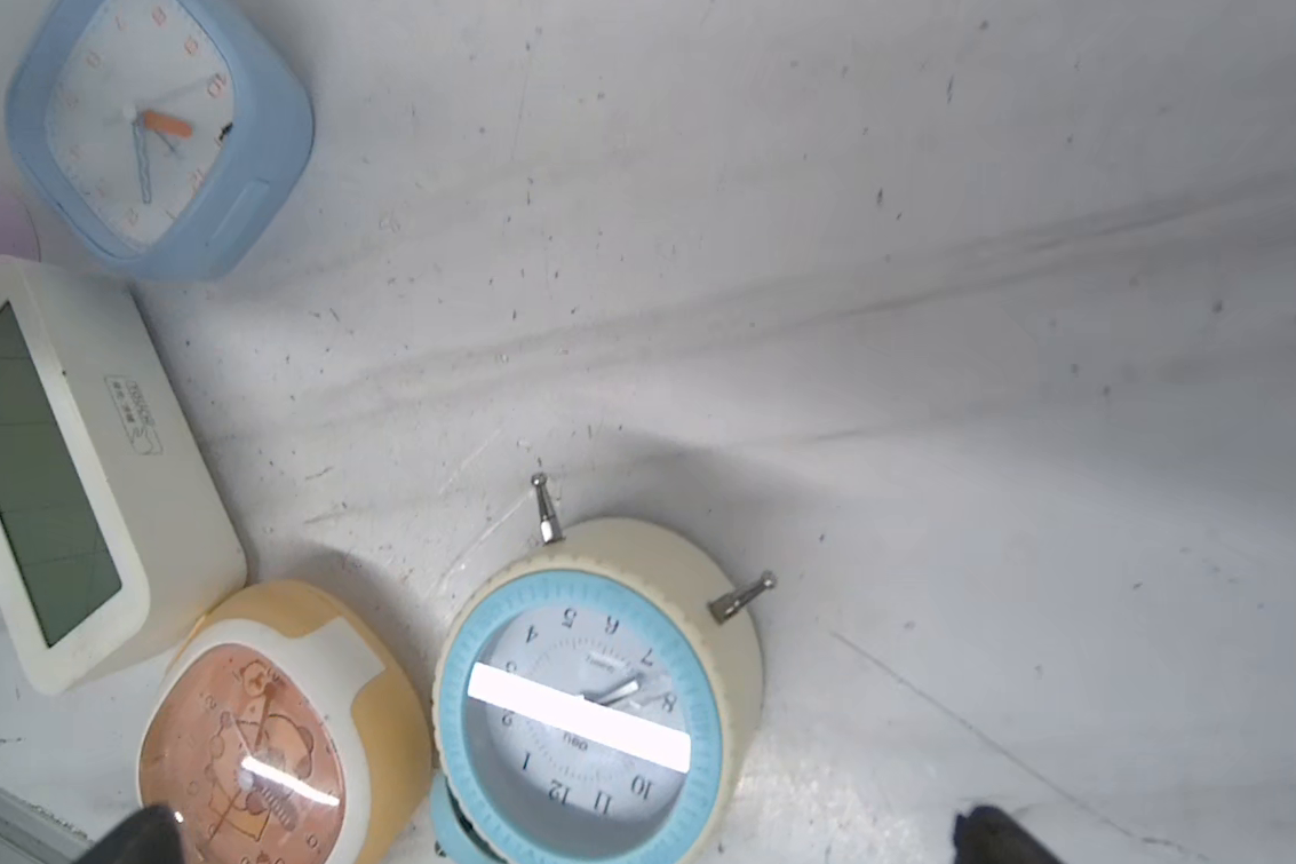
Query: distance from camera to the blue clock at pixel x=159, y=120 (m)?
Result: Somewhere near 0.269m.
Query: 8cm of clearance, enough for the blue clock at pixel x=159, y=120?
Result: No
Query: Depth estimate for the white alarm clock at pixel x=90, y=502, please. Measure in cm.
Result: About 26.0cm.
